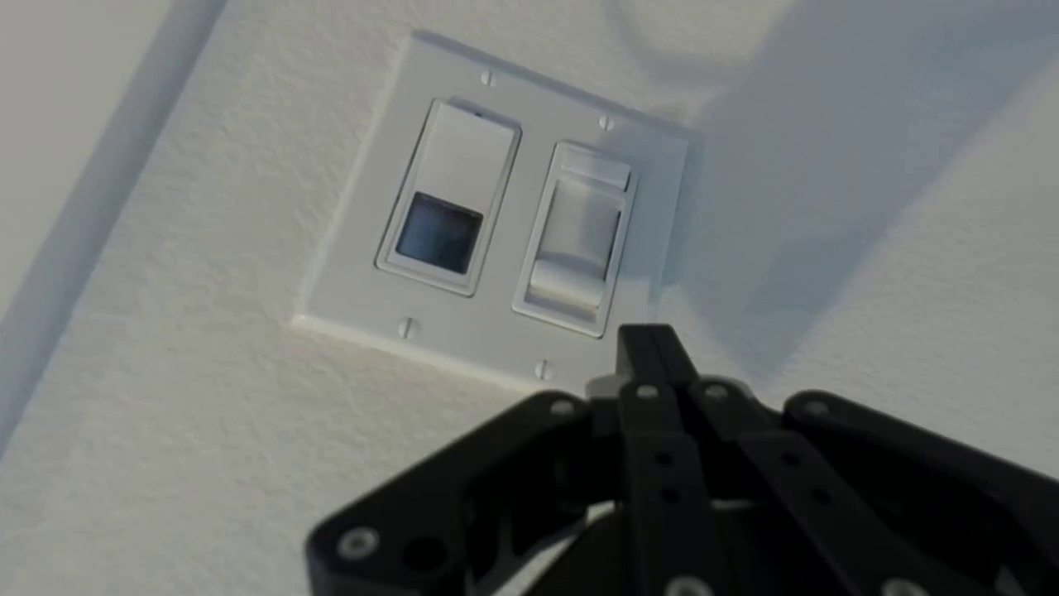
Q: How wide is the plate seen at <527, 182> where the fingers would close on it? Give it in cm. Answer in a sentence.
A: The plate seen at <527, 182> is roughly 11.4 centimeters across.
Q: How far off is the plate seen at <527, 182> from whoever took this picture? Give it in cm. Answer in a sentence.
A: The estimated depth of the plate seen at <527, 182> from the camera is 21.5 centimeters.
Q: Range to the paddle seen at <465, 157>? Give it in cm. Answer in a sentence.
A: From where the picture was taken, the paddle seen at <465, 157> is about 21.2 centimeters away.
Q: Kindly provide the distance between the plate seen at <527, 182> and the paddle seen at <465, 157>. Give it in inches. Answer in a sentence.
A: The distance of the plate seen at <527, 182> from the paddle seen at <465, 157> is about 0.9 inches.
